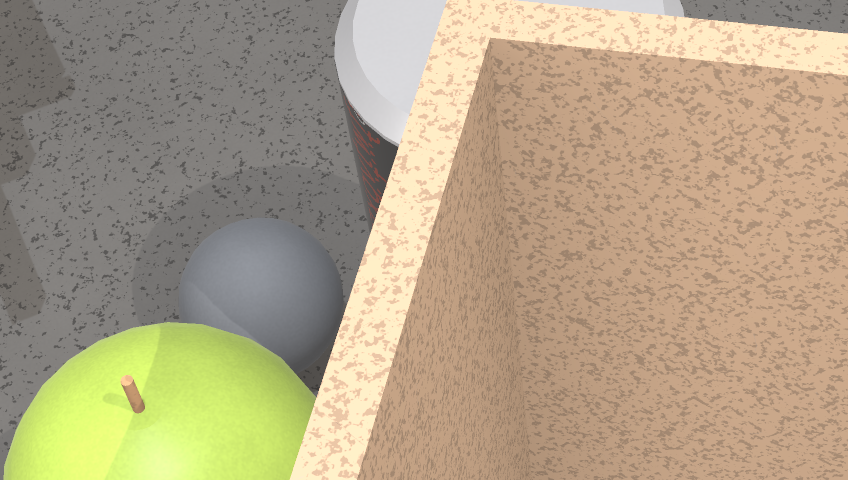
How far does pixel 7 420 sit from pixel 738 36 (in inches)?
9.54

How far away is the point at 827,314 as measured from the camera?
26.9cm

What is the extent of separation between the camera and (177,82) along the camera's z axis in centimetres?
47.5

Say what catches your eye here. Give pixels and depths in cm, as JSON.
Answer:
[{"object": "ball", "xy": [265, 288], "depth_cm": 38.0}]

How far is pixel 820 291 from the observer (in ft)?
0.87

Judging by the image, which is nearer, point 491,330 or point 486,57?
point 486,57

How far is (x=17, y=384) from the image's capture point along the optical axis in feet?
1.36

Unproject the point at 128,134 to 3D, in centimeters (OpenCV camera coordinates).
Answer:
(-8.3, -3.0, 46.5)

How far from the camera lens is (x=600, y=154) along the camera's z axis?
0.824 feet

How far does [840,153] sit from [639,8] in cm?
7.5

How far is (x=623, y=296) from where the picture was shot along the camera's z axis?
279mm

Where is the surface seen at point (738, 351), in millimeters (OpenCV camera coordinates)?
(54, 19, 284)

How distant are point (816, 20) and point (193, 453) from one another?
0.772 ft

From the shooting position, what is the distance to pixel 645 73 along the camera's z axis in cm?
23.5

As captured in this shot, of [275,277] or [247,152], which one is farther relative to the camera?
[247,152]

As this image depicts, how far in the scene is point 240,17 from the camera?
48.9 cm

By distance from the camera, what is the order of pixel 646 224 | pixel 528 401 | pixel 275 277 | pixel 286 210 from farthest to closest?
pixel 286 210
pixel 275 277
pixel 528 401
pixel 646 224

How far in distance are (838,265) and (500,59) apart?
0.212 feet
